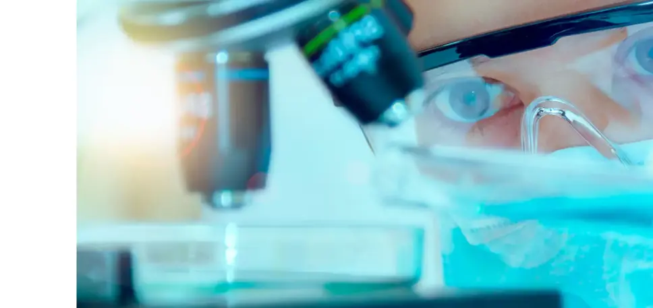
The estimate for the length of the transparent plastic tray seen at column 253, row 259 is 85 millimeters.
The black objective lens seen at column 224, row 124 is roughly 22 millimeters across.
The true length of the black objective lens seen at column 224, row 124, not its pixel size, is 38 millimeters.
